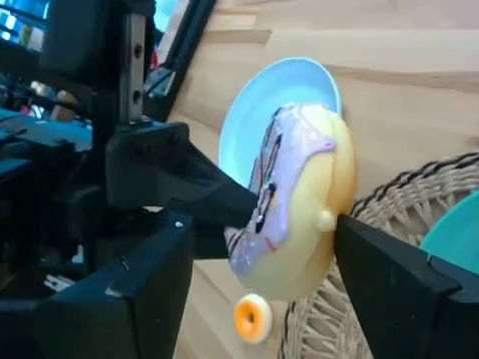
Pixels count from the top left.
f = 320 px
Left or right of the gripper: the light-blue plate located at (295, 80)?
Right
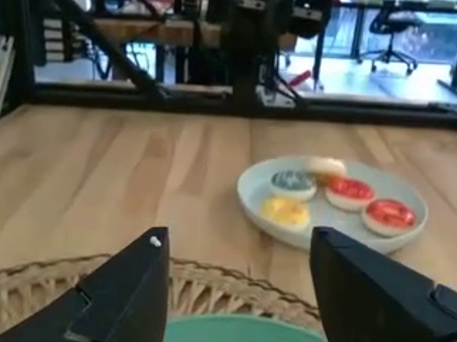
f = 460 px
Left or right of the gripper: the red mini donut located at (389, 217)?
Right
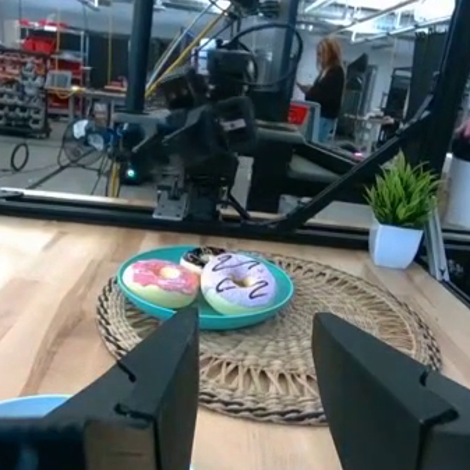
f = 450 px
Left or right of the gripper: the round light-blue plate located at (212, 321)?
Left
